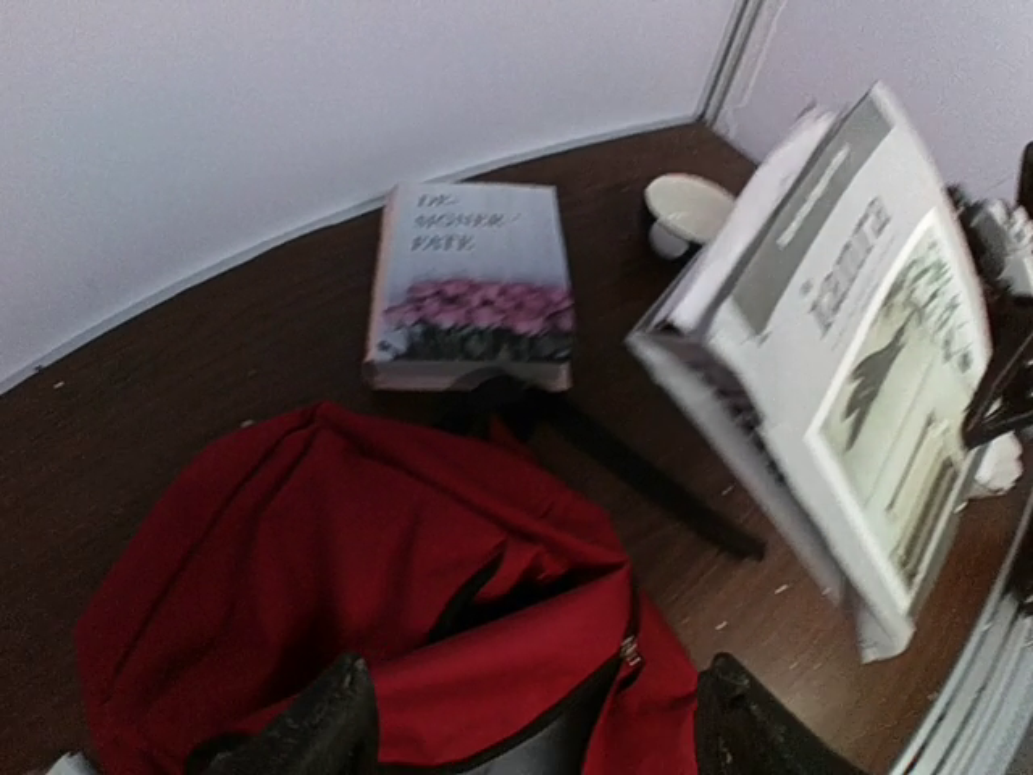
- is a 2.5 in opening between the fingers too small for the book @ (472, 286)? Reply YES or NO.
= YES.
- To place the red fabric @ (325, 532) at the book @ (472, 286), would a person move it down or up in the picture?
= up
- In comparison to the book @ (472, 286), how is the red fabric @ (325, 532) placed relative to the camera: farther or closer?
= closer
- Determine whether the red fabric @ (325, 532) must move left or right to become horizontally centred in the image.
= right
